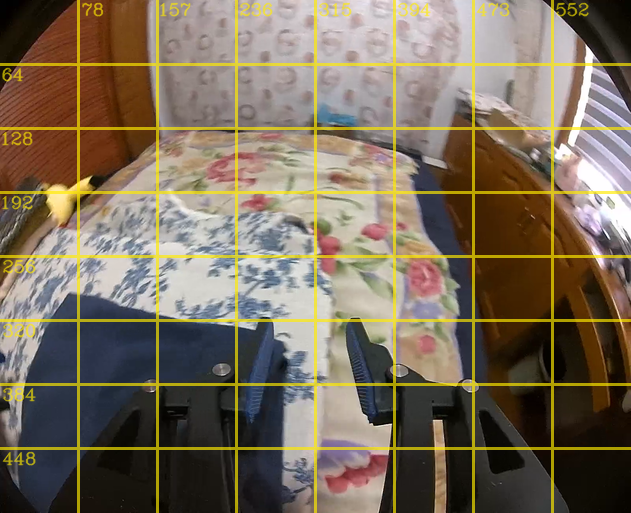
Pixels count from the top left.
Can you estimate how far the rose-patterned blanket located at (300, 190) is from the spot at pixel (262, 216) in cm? Roughly 27.3 centimeters.
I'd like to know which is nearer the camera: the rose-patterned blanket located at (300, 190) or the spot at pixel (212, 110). The rose-patterned blanket located at (300, 190) sits closer.
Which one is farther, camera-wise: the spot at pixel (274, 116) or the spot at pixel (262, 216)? It's the spot at pixel (274, 116).
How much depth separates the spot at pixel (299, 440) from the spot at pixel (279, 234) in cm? The spot at pixel (279, 234) sits 39.1 centimeters further back.
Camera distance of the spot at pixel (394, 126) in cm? Somewhere near 149.3 centimeters.
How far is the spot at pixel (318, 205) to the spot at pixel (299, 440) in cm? Estimated: 67.6 centimeters.
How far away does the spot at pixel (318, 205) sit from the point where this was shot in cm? Roughly 73.7 centimeters.
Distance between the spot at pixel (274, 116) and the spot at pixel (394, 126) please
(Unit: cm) That's roughly 89.9 centimeters.
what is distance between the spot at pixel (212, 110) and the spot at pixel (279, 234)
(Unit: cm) Somewhere around 172.3 centimeters.
